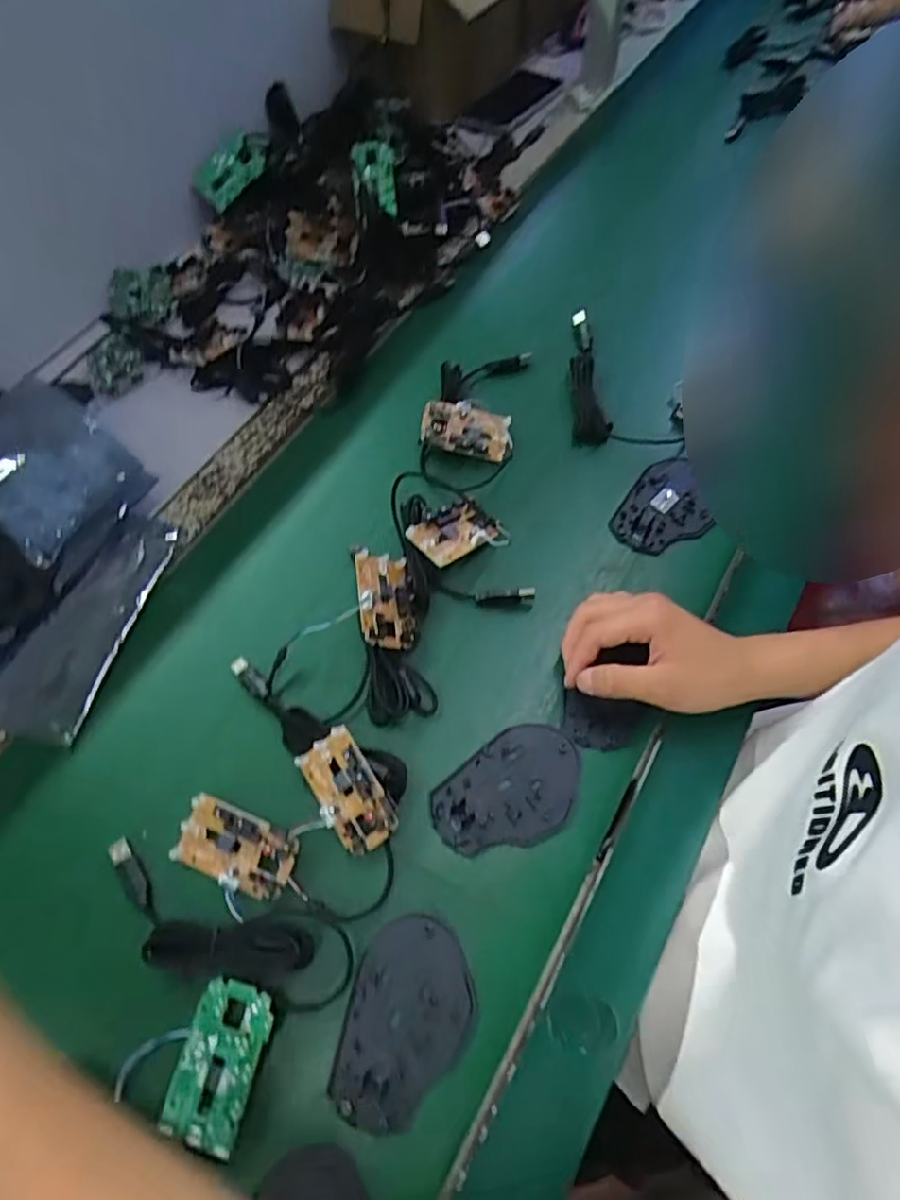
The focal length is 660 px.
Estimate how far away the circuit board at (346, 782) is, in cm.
44.5
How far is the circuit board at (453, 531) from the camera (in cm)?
54.4
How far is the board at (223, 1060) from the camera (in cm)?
37.6
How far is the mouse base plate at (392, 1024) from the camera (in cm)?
39.0
